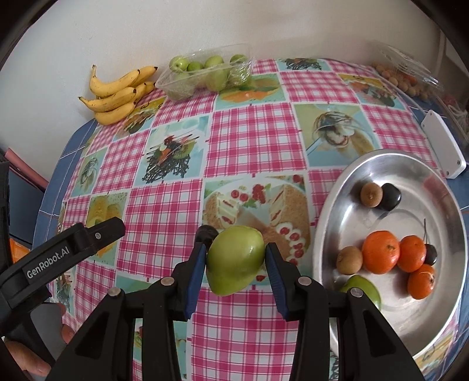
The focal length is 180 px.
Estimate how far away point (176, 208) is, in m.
0.211
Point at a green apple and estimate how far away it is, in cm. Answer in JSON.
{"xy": [178, 64], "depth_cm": 28.4}
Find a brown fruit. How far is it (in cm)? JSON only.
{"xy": [349, 262], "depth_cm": 12.4}
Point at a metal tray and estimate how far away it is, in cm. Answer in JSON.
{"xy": [344, 224], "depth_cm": 15.4}
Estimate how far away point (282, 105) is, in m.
0.238
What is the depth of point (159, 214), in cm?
21.4
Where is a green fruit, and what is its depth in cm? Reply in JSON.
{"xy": [236, 253], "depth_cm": 10.8}
